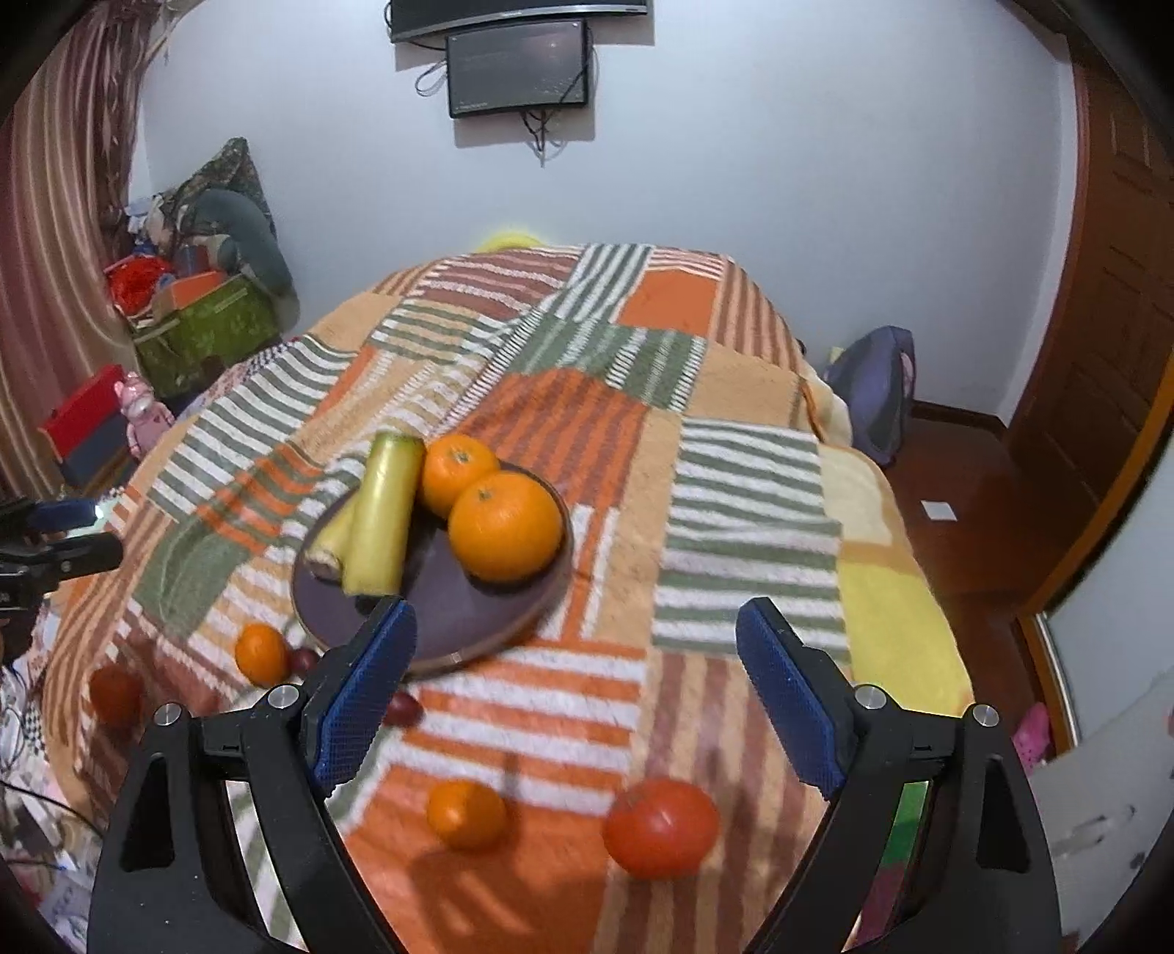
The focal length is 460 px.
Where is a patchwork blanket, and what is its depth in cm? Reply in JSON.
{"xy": [646, 379], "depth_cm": 46.2}
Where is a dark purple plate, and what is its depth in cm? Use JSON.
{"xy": [467, 617], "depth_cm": 25.2}
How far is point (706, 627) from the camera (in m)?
0.25
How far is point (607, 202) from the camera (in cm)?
114.1
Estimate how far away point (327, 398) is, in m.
0.45
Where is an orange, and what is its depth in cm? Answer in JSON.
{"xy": [507, 521], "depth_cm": 24.5}
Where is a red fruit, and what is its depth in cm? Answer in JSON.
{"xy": [662, 826], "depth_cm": 13.8}
